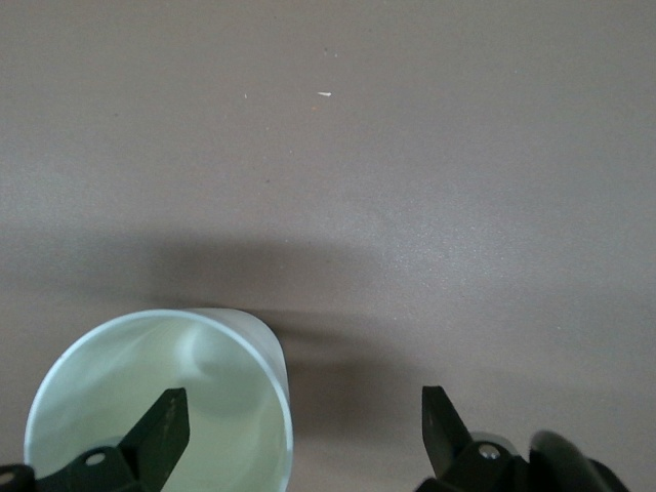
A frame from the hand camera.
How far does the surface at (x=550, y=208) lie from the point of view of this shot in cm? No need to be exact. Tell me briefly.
Maybe 19 cm.
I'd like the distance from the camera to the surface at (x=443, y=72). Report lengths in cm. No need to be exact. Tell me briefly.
Depth: 19 cm.
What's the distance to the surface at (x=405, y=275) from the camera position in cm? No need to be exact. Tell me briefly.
That's 19 cm.
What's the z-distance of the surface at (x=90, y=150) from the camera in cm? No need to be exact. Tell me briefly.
Roughly 19 cm.
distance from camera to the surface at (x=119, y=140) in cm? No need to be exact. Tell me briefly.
Somewhere near 19 cm.
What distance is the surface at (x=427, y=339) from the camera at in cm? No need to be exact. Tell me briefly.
About 19 cm.
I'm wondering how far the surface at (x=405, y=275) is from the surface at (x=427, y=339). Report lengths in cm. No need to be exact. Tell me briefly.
3 cm or so.
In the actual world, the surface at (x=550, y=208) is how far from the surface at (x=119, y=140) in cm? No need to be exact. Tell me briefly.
21 cm
